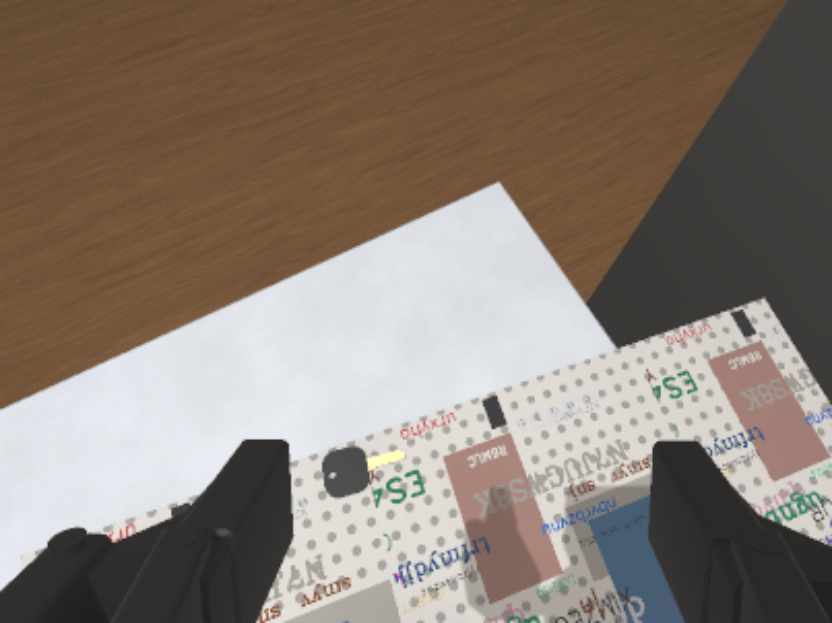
| the key left-right relation to gripper | left |
| side shift to align with the spot at pixel [393, 463] (millimetres) | 48 to the left |
| fingertip-to-spot at pixel [298, 322] distance (millimetres) | 322 |
| forward distance from the jaw tips along the approach axis to the key (millimetres) | 234 |
